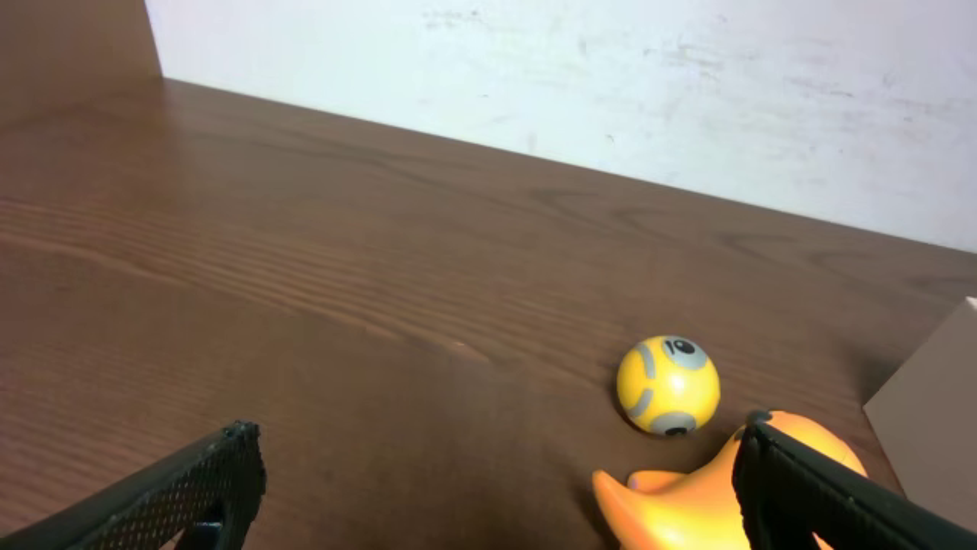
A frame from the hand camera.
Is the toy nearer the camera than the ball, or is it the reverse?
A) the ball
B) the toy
B
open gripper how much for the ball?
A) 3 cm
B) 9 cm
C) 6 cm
C
